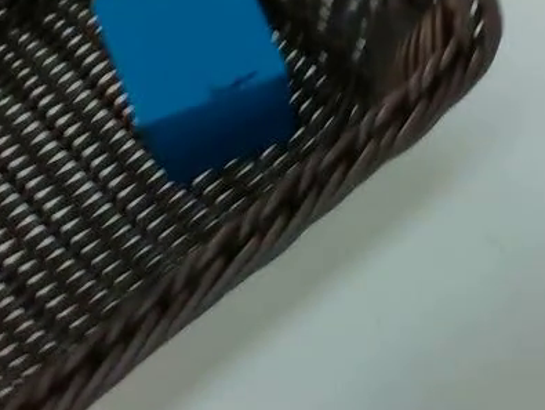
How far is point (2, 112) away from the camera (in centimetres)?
51.5

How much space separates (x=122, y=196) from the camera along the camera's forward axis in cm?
48.1

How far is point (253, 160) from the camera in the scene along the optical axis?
1.575 ft

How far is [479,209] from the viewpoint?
478mm

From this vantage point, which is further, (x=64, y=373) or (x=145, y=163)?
(x=145, y=163)

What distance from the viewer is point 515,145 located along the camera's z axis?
19.65 inches

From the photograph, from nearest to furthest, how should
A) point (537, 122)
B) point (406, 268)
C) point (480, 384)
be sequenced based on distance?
point (480, 384) < point (406, 268) < point (537, 122)

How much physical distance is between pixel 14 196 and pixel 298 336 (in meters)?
0.183

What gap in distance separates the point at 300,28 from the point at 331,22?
0.027 metres

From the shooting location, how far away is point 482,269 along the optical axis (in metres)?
0.460

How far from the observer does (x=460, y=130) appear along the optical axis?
505 mm

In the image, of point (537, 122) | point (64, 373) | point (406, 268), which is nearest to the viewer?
point (64, 373)

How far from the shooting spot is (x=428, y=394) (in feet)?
1.397

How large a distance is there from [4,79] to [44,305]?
0.157 meters

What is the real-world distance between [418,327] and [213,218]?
5.01 inches

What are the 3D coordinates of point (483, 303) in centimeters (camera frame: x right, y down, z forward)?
(11.4, 5.3, 45.0)

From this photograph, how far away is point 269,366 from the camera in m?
0.435

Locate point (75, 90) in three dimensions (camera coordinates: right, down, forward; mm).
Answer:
(-120, -69, 520)

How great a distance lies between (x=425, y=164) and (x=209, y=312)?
154 mm

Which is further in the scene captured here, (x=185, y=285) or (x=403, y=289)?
(x=403, y=289)

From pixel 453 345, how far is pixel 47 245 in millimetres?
228

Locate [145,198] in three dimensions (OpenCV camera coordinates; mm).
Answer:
(-72, -4, 478)
